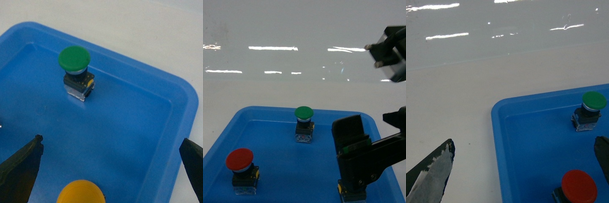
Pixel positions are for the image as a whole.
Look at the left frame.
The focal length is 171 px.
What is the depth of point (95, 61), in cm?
27.9
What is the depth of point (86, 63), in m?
0.197
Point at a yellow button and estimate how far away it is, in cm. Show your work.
Location: (81, 193)
Edges: (61, 191), (101, 191)
Apparent size = 101 − 61 = 40 px
Actual size ≈ 3.3 cm
Depth = focal length × actual size ÷ apparent size = 171 × 3.3 ÷ 40 = 14.1 cm
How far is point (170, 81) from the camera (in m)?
0.238
